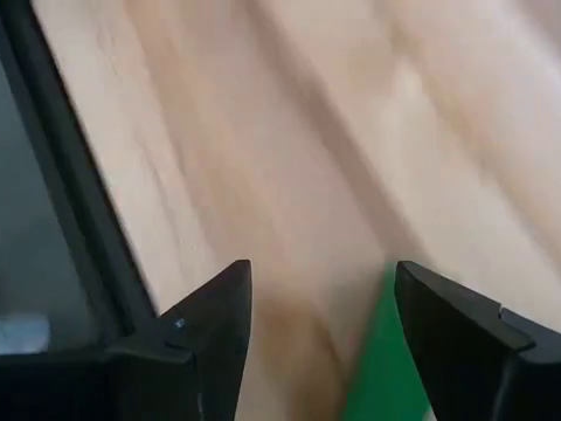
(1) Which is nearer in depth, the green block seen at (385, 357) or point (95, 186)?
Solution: the green block seen at (385, 357)
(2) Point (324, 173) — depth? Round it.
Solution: 6 in
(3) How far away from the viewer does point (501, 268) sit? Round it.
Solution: 5 in
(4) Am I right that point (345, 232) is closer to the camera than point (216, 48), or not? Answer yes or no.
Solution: yes
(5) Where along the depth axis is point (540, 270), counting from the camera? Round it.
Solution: 5 in
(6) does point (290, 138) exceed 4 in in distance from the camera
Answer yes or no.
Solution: yes
